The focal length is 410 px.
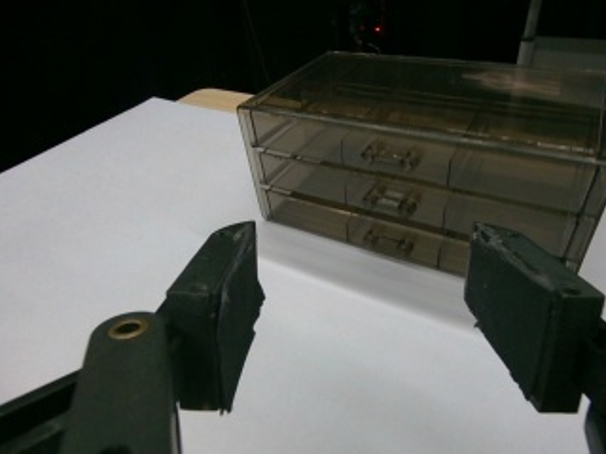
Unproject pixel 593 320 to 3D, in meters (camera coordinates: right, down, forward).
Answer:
(0.049, 0.016, 0.066)

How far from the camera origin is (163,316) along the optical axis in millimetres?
73

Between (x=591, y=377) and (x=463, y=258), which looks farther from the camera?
(x=463, y=258)

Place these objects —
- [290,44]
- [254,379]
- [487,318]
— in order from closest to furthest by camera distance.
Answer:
[487,318] → [254,379] → [290,44]

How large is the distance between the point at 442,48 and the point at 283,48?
0.58 m

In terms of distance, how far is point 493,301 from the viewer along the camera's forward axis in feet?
0.28

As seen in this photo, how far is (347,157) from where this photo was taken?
268mm

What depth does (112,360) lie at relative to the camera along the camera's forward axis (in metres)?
0.06

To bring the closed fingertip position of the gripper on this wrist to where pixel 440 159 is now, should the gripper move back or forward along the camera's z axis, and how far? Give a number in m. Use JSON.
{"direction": "forward", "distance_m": 0.119}

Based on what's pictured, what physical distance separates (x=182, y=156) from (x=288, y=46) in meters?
1.23

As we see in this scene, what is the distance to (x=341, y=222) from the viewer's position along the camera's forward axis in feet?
1.00

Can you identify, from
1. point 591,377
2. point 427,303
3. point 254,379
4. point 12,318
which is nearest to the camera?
point 591,377

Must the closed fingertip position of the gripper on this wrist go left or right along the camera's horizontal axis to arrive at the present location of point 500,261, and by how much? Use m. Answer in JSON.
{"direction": "right", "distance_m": 0.025}

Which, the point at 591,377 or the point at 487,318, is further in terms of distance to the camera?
the point at 487,318

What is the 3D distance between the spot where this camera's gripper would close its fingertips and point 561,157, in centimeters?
14.5

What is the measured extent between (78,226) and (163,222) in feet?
0.27

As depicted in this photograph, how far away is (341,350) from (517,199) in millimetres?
133

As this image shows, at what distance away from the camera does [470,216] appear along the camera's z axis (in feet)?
0.79

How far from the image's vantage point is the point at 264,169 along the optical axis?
317mm

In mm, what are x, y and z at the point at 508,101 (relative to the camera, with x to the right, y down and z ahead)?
(149, -91, 289)

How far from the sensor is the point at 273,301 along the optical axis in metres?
0.28

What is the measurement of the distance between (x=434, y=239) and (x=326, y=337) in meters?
0.10

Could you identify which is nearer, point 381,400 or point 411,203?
point 381,400

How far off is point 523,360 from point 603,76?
266 mm

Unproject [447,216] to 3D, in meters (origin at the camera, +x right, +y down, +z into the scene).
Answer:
(0.090, -0.006, 0.250)

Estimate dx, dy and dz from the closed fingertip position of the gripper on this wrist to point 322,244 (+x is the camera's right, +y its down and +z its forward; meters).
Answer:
(0.000, 0.006, 0.209)

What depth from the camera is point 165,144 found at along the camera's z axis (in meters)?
0.49
